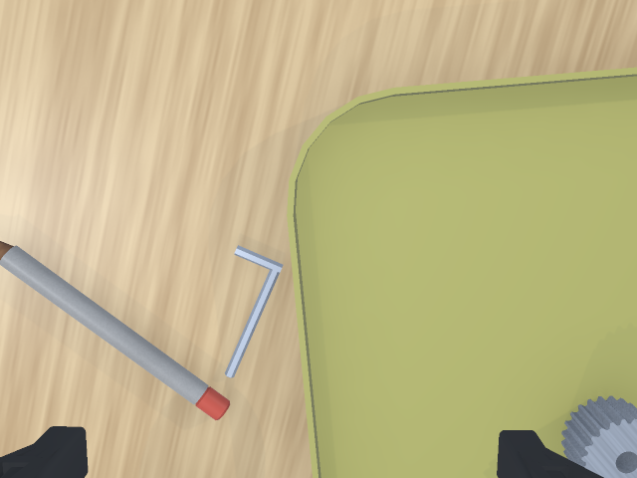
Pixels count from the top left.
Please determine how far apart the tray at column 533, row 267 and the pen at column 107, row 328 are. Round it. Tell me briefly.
Around 18 centimetres.
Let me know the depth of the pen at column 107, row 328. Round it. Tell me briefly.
Estimated at 26 centimetres.
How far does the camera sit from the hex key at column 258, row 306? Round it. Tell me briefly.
Estimated at 26 centimetres.
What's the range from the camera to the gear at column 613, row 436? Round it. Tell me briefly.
About 25 centimetres from the camera.
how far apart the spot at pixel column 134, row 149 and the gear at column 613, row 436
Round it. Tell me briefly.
approx 23 centimetres
